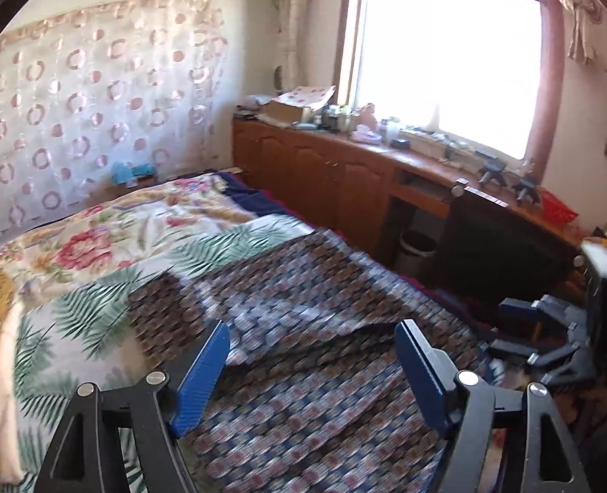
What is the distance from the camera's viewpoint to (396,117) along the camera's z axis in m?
1.414

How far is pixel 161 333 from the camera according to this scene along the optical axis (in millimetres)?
238

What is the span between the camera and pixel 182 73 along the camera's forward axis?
4.832ft

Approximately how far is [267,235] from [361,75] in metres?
1.698

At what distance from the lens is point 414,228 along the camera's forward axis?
148.9 centimetres

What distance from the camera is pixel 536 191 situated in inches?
36.48

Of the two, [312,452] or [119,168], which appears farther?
[119,168]

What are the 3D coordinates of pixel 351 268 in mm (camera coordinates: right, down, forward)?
(62, 29, 347)

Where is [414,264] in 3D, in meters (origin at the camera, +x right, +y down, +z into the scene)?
(0.612, 0.096, 1.388)

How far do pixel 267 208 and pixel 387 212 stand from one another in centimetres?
61.3

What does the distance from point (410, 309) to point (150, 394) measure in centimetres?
29.2

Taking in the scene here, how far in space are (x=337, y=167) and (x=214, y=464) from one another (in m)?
1.445

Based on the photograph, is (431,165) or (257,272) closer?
(257,272)

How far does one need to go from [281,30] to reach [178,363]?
234.2 centimetres

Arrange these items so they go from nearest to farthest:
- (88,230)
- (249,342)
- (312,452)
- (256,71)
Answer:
(312,452)
(249,342)
(88,230)
(256,71)

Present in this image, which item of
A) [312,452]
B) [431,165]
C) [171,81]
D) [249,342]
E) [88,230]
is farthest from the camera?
[171,81]

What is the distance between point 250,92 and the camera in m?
1.944

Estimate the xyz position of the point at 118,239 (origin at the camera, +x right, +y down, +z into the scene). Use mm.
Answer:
(-687, -35, 825)

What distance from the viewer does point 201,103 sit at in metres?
1.701

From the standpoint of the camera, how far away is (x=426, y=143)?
135.2 cm

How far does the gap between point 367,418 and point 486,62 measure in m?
1.755

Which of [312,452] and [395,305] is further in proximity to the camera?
[395,305]

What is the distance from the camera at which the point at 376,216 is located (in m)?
1.365
